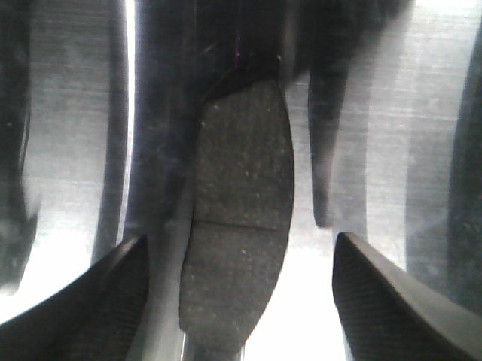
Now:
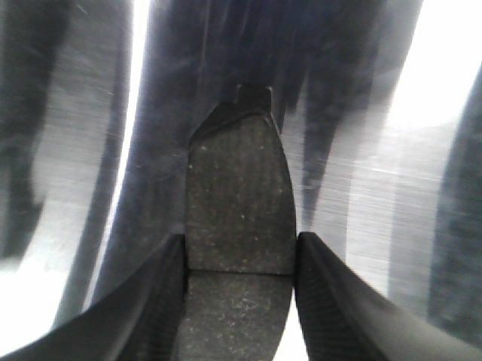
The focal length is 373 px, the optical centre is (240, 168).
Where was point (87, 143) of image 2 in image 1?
[38, 114]
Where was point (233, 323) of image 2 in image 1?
moved
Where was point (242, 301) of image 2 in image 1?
moved
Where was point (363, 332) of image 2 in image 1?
on the gripper
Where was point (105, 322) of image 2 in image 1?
on the gripper
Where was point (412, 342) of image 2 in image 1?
on the gripper
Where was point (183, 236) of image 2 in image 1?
on the gripper
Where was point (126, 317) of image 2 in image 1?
on the gripper
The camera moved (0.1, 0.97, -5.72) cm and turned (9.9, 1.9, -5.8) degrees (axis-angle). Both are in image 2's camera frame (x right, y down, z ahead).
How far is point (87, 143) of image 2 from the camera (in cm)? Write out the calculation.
Same point in image 1: (38, 114)
Lens distortion: small
Without the rotation = (38, 114) rotated by (-9.9, -1.9, 5.8) degrees = (28, 158)
Disparity in x = 28 - 87 = -59 px
Pixels from centre = 28 - 240 = -212 px
Depth = (focal length * move right - pixels from centre * move ahead) / disparity = (373 * 0.1 - (-212) * (-5.72)) / (-59) = (37.3 - 1212.64) / (-59) = -1175.34 / (-59) = 19.9 cm
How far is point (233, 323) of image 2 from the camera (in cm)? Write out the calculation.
Same point in image 1: it moved, so can't triangulate
Depth by eye: about 11.5 cm
